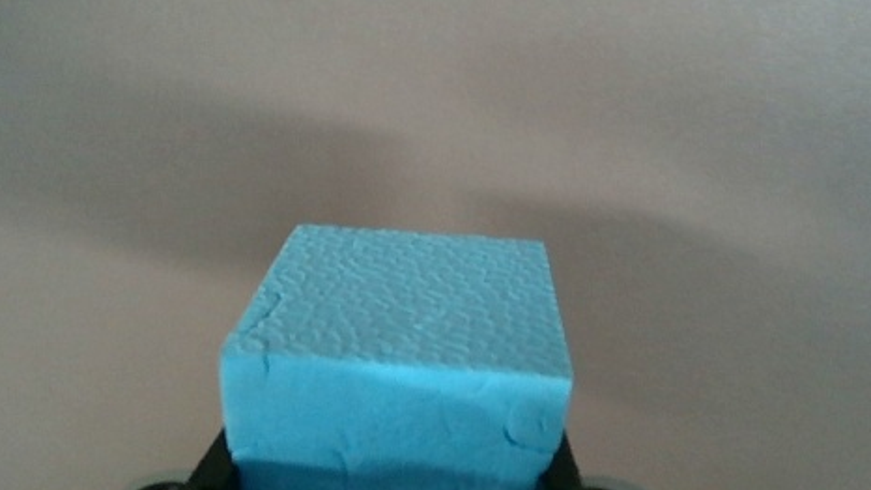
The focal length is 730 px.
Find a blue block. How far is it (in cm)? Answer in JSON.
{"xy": [397, 363], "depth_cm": 12.0}
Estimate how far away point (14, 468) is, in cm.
32.5
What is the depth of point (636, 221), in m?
0.268
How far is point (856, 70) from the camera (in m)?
0.246
